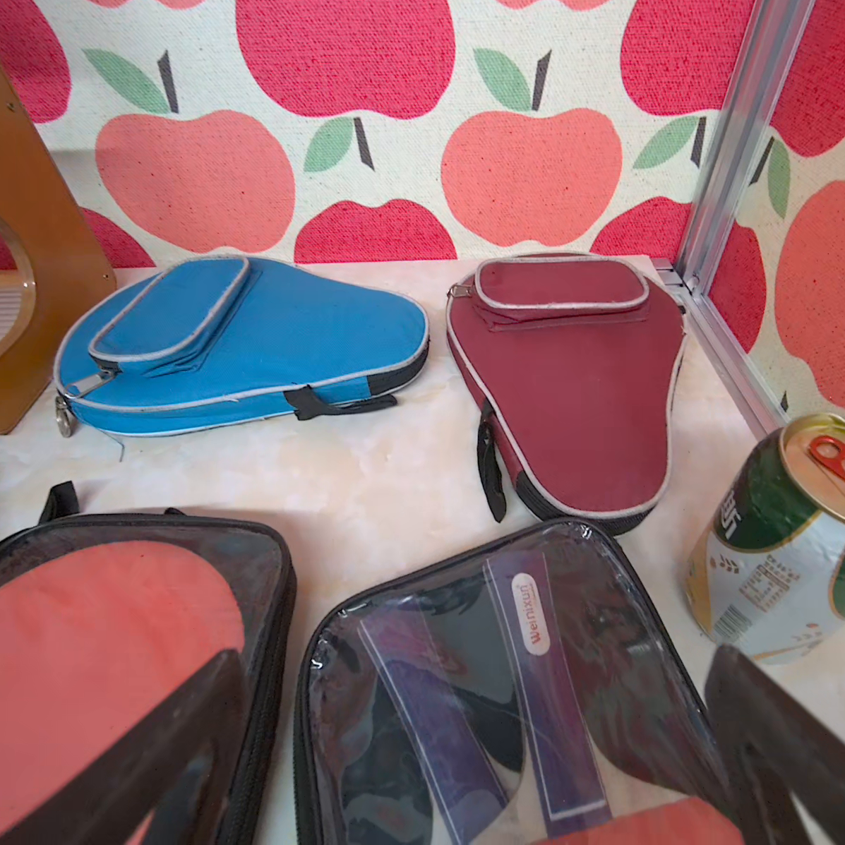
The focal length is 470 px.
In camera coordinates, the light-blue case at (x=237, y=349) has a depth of 35 cm.
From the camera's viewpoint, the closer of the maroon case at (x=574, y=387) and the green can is the green can.
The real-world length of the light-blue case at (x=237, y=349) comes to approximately 27 cm.
